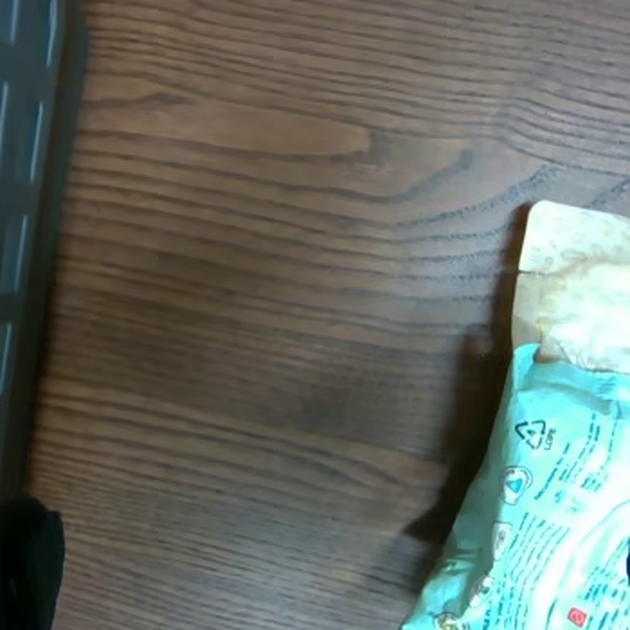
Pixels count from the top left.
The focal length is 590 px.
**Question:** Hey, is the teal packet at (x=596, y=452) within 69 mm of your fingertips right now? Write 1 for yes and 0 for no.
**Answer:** 0

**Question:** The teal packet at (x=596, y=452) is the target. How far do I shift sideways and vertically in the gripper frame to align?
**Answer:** right: 82 mm, down: 42 mm

